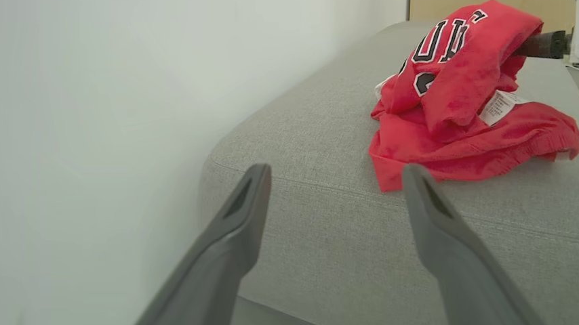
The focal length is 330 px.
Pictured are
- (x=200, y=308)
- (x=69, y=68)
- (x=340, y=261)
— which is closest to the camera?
(x=200, y=308)

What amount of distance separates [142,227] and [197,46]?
299 mm

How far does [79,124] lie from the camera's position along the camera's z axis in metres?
0.44

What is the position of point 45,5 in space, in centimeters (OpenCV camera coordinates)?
(-26.4, -17.1, 37.4)

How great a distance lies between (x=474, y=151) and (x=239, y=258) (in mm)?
268

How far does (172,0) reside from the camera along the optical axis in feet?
1.62

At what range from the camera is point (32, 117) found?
397mm

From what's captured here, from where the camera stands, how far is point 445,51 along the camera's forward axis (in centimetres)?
30.3

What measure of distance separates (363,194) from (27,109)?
375 millimetres

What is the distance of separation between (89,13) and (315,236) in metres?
0.38

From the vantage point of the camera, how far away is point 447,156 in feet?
0.95

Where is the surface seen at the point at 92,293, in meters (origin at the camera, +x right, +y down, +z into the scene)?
(-0.269, 0.179, 0.514)

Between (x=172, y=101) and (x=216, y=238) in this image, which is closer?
(x=216, y=238)

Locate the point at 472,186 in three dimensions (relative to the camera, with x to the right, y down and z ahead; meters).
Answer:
(0.179, 0.025, 0.304)

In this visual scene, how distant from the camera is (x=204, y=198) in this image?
46.3 centimetres

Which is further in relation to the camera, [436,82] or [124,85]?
[124,85]

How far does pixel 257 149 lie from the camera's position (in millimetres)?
432

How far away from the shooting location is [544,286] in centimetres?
26.4

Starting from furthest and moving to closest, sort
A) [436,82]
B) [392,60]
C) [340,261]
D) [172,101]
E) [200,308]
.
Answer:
1. [392,60]
2. [172,101]
3. [340,261]
4. [436,82]
5. [200,308]

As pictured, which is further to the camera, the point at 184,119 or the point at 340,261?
the point at 184,119

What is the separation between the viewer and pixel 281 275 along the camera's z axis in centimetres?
42.4

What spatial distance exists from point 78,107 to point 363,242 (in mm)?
375

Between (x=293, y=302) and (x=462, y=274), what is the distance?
401mm
